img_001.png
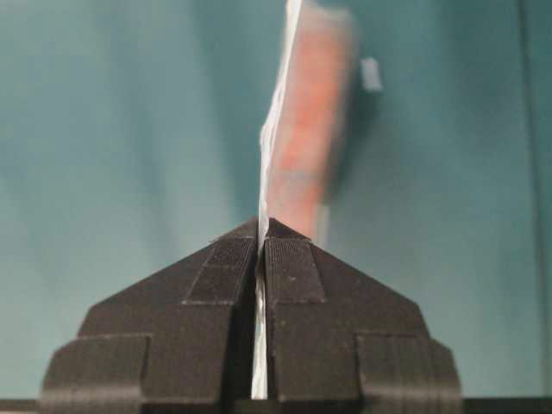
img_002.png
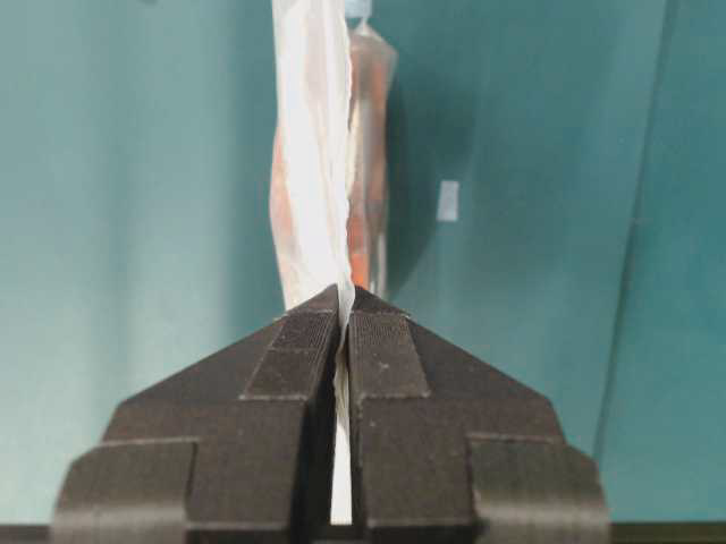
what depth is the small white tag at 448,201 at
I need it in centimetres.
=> Its depth is about 33.8 centimeters.
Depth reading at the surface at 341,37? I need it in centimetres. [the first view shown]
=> Approximately 32.6 centimeters.
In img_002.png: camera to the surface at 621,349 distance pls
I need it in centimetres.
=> Roughly 36.5 centimeters.
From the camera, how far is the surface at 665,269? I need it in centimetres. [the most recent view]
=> It's roughly 35.1 centimeters from the lens.
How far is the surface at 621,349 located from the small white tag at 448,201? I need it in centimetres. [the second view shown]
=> It's about 11.6 centimeters.
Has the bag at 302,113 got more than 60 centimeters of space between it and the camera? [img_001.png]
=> No.
